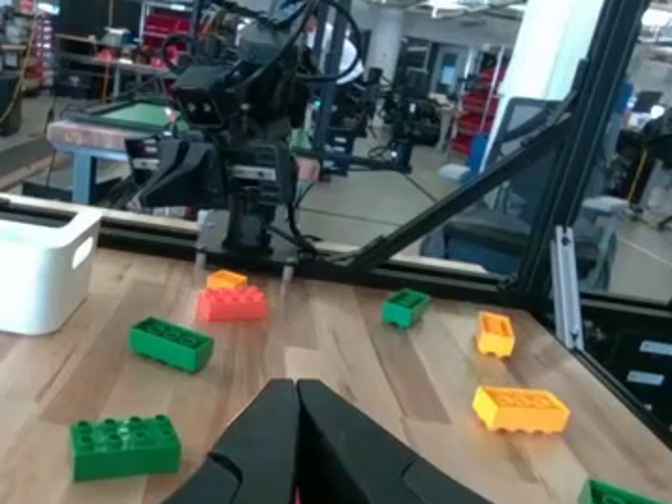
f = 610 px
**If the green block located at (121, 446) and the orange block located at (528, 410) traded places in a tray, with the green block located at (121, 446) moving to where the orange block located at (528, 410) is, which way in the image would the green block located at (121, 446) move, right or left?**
right

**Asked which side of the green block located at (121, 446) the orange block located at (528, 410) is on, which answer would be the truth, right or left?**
right

